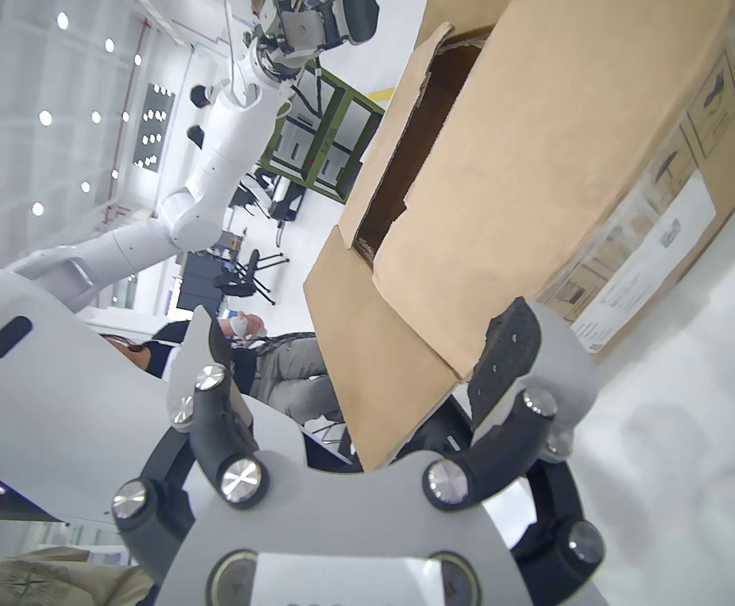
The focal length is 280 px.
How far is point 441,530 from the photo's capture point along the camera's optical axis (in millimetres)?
51

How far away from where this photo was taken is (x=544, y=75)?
5.94 inches

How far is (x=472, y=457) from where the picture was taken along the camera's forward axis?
0.202 ft

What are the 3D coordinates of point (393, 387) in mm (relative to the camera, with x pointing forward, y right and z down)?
(221, 29, 77)

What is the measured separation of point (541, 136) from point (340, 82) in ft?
6.137

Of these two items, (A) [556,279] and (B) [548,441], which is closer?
(B) [548,441]

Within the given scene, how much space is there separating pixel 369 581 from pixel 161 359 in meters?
1.167

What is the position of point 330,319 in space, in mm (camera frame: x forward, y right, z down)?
(345, -34, 35)

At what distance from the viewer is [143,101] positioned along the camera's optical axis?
210.26 inches

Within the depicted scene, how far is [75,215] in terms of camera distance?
16.103ft

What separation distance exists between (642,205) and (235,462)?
202 mm

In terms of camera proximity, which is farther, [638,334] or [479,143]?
[638,334]

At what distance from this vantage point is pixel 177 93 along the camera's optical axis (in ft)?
17.853

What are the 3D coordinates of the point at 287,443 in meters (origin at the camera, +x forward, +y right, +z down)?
(0.470, -0.120, 0.262)

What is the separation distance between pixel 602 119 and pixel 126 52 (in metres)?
8.251

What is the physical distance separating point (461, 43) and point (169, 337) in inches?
46.96

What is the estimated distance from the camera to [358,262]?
33.2 centimetres

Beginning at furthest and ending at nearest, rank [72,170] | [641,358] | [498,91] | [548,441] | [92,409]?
[72,170]
[92,409]
[641,358]
[498,91]
[548,441]

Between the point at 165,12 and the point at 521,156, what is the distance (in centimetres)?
825.4

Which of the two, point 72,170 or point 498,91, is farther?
point 72,170

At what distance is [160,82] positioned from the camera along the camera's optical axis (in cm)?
534.3

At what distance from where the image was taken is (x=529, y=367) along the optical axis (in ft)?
0.237

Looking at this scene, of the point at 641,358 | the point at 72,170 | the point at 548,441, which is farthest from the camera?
the point at 72,170
